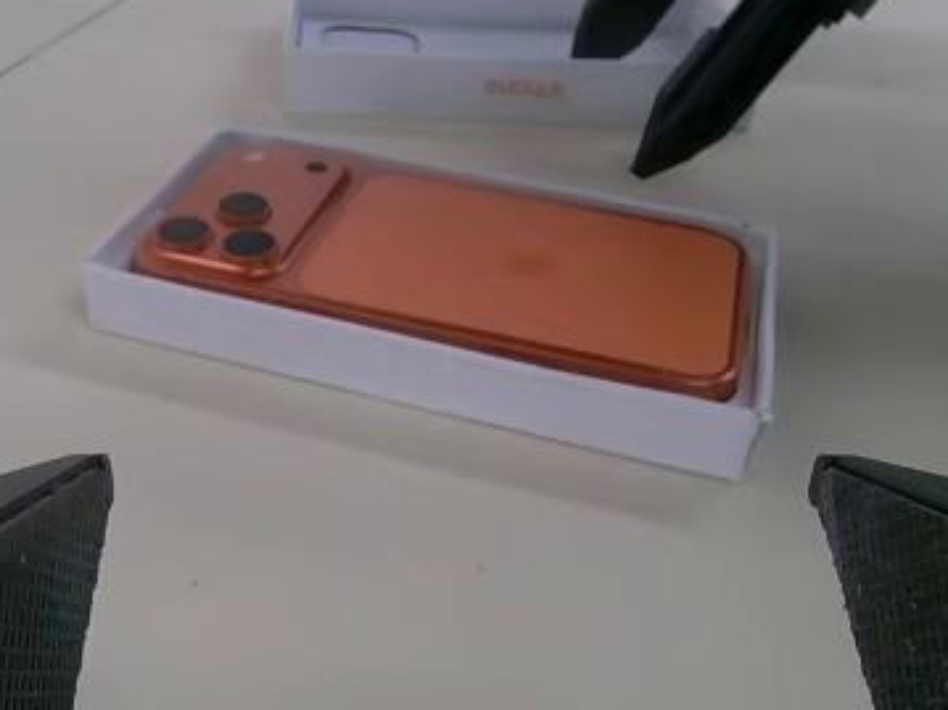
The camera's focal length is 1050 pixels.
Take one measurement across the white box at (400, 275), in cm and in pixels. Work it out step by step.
Actual span ≈ 17.6 cm
Edges: (133, 213), (771, 361)
Apparent span = √((771 - 133)² + (361 - 213)²) = 655 px
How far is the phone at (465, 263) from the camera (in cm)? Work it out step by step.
Actual span ≈ 15.9 cm
Edges: (171, 202), (748, 322)
Apparent span = √((748 - 171)² + (322 - 202)²) = 589 px
Distance from the camera = focal length × actual span / apparent span = 1050 × 15.9 / 589 = 28.3 cm
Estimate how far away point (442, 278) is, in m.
0.27
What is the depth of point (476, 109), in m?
0.40
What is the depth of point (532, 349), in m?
0.25
